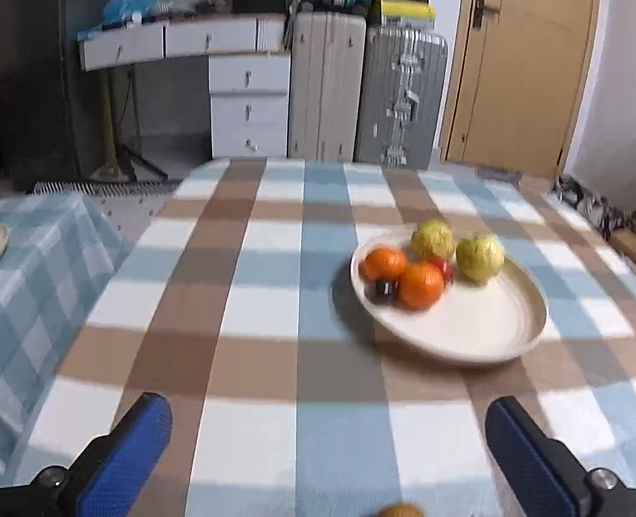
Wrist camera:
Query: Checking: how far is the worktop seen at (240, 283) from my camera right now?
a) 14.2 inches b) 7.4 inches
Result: a) 14.2 inches
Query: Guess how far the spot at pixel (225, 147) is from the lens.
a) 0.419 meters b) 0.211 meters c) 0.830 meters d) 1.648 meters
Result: d) 1.648 meters
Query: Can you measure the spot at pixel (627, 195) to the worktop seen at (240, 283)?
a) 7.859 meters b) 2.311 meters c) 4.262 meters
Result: b) 2.311 meters
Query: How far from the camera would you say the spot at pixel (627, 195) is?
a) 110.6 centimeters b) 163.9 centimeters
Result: b) 163.9 centimeters
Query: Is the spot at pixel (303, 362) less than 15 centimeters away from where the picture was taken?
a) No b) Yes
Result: a) No
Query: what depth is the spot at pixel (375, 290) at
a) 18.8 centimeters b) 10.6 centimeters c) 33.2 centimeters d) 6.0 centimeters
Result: c) 33.2 centimeters
